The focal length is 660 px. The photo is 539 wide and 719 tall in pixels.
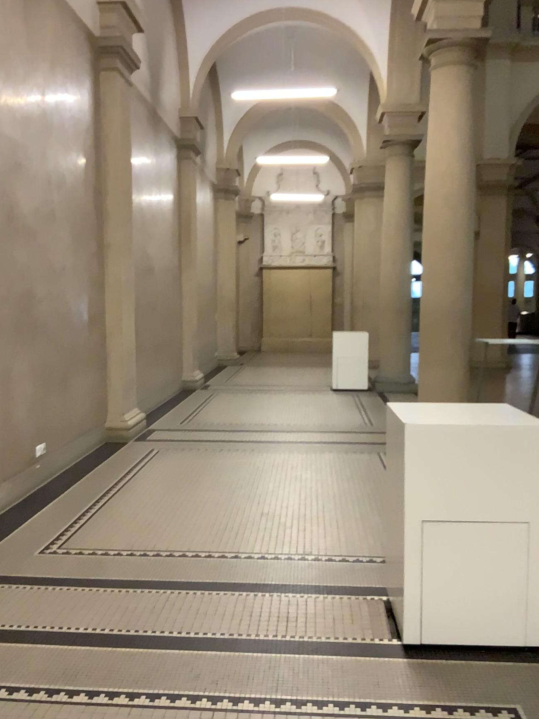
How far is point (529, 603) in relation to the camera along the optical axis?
113 inches

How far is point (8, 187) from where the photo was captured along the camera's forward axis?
476cm

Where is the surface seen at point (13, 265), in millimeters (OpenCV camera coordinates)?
(-1876, -693, 4866)

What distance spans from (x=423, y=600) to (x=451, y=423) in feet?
2.55

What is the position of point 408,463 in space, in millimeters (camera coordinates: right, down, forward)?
(589, 443, 2825)

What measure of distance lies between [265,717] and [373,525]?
2124 millimetres

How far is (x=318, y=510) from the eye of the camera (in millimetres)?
4697

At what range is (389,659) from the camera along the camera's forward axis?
9.13 feet

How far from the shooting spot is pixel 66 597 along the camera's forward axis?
3.38 metres

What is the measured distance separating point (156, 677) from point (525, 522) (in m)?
1.66

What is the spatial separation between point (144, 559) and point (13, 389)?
5.94 ft

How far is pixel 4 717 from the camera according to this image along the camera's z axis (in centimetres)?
238

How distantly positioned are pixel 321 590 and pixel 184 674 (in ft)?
3.25

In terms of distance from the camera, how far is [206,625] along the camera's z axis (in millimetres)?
3088

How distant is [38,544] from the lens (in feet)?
13.5

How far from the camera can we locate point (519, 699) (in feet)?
8.29

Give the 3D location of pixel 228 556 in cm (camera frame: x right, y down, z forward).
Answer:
(-24, 116, 391)
